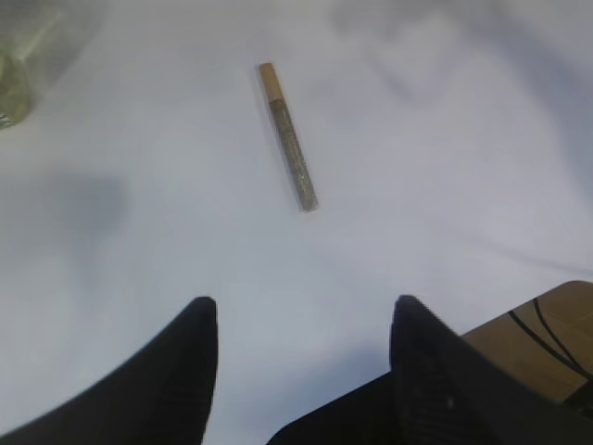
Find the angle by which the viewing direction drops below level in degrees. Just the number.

75

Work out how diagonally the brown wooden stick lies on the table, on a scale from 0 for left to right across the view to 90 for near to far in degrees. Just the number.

71

